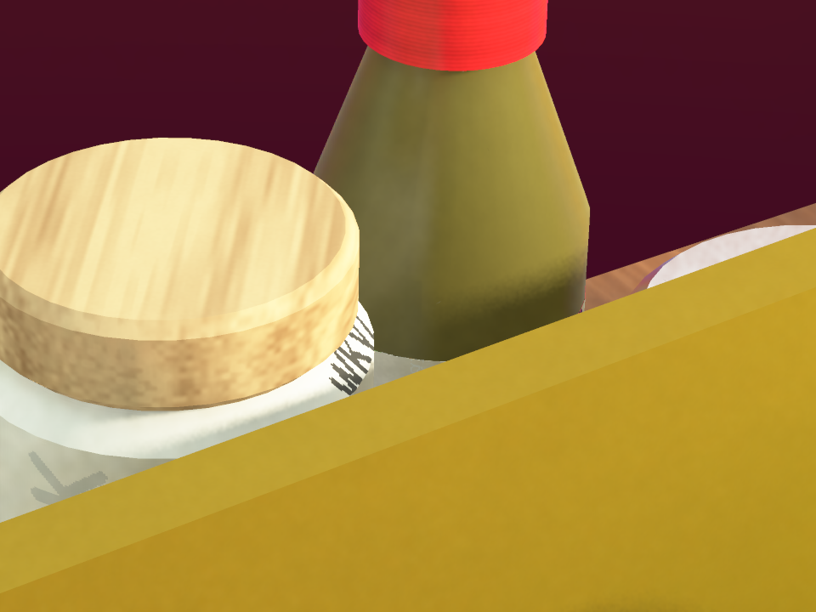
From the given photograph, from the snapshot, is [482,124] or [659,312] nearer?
[659,312]

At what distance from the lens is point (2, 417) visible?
0.403 m

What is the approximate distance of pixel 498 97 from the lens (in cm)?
44.4

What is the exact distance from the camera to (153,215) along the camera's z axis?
0.412 m

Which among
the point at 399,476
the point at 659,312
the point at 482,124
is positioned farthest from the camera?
the point at 482,124

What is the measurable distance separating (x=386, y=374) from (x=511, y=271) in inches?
1.09

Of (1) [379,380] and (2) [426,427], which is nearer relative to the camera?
(2) [426,427]

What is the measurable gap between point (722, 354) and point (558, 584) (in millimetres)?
41

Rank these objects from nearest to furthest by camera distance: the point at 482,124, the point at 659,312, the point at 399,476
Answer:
the point at 399,476
the point at 659,312
the point at 482,124

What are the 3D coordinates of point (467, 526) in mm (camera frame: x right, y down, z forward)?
(8, 31, 400)

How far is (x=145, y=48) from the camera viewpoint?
8.379 feet

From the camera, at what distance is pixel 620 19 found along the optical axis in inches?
103.38

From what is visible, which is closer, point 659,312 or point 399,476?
point 399,476

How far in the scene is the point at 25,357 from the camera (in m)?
0.397

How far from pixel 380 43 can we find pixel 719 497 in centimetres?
8.8

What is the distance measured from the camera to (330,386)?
0.407m

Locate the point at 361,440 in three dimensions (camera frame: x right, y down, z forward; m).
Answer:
(-0.006, 0.018, 0.384)

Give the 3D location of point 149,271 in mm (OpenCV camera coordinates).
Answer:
(-36, -5, 399)

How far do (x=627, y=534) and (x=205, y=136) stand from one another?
6.608 feet

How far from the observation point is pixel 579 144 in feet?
7.935

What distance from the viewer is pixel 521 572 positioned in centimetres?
41.1

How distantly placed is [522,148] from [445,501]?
7.6cm

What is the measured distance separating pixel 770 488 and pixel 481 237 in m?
0.060
